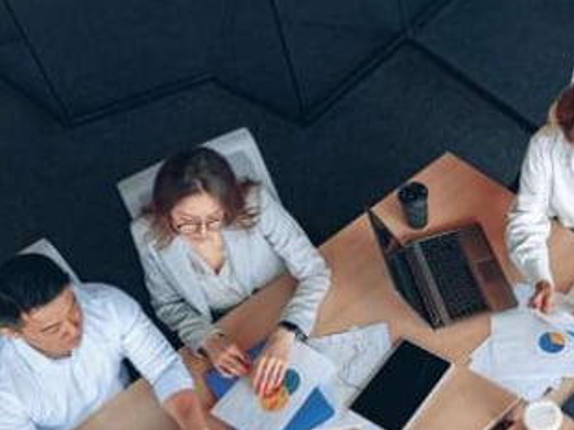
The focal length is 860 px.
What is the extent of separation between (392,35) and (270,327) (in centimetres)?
242

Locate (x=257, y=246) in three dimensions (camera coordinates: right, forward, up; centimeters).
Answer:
(-8, 253, -9)

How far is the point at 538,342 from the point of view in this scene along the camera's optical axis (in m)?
2.13

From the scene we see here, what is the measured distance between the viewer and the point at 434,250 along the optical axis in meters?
2.39

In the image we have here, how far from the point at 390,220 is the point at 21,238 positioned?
212cm

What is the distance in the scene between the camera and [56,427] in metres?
2.36

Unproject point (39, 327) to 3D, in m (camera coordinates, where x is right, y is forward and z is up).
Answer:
(-0.57, 2.04, -0.26)

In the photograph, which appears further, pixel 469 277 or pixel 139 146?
pixel 139 146

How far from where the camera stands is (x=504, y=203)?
8.22 ft

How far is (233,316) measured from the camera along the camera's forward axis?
2.45m

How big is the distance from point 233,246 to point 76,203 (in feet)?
5.89

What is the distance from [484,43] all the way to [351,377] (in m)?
2.57

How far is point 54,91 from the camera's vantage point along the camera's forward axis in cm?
441

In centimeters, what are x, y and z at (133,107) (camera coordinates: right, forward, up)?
(-78, 452, 55)

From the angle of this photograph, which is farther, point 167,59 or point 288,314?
point 167,59

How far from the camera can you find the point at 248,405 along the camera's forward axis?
221 centimetres

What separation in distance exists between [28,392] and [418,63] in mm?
2767

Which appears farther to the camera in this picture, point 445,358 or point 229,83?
point 229,83

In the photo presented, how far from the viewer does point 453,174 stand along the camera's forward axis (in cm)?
263

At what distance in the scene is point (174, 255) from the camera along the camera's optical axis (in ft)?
8.13

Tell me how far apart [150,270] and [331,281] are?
53cm
